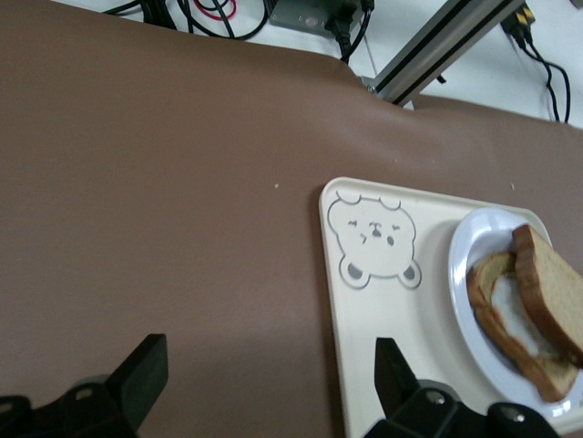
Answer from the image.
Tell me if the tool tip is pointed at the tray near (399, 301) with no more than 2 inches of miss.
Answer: No
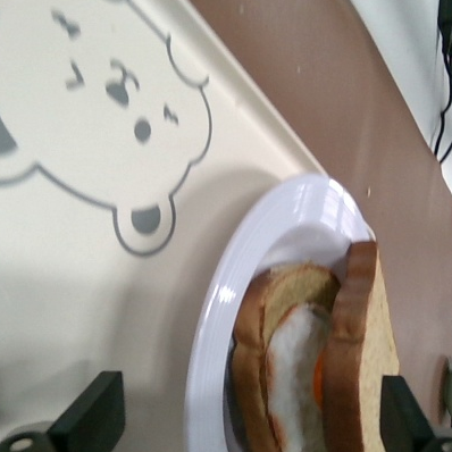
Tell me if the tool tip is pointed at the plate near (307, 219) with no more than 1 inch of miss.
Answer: No
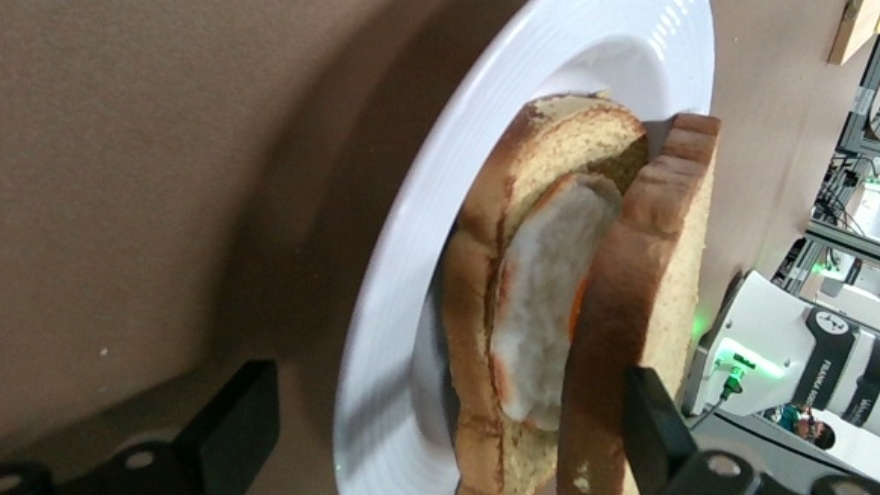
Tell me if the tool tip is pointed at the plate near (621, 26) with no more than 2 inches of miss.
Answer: No
